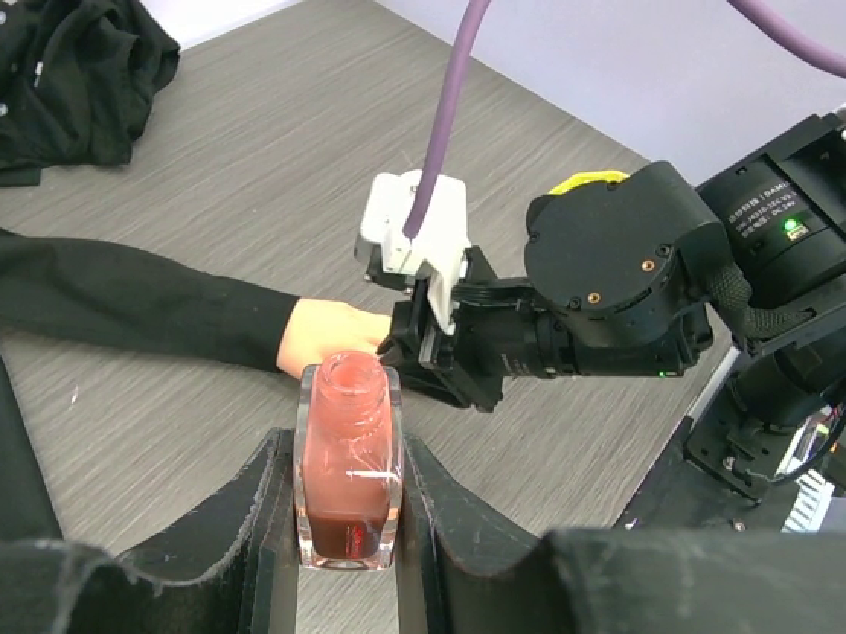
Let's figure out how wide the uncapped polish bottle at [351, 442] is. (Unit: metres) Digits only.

0.020

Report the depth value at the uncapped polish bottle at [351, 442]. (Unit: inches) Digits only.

4.2

